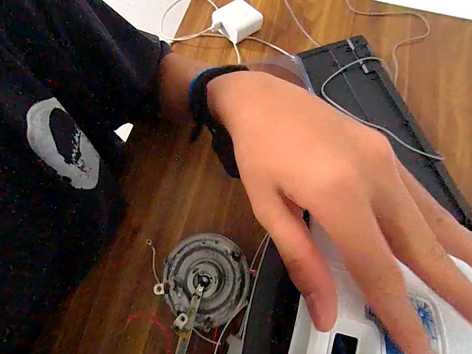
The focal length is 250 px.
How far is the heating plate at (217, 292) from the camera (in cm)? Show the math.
Edge pixels: (205, 232), (205, 329)
True size ≈ 12.1 cm
Size in the image = 329 − 232 = 97 px
Distance from the camera = focal length × true size ÷ size in the image = 250 × 12.1 ÷ 97 = 31.2 cm
